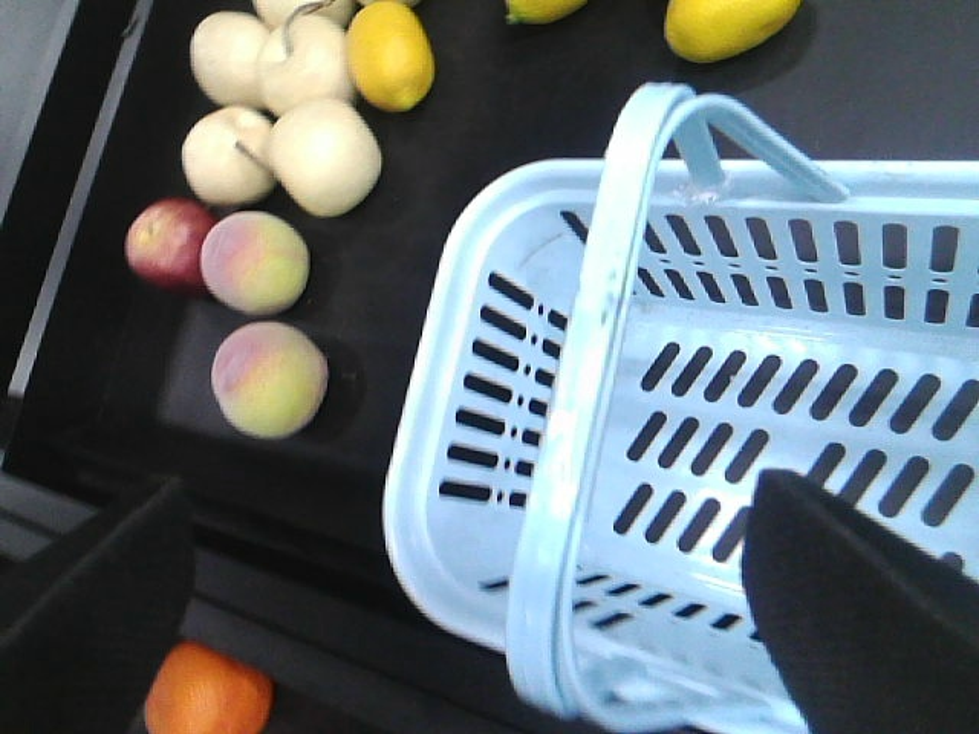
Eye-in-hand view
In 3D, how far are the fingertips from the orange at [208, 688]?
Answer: 417mm
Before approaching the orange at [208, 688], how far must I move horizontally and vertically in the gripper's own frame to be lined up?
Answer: left 156mm, then down 296mm
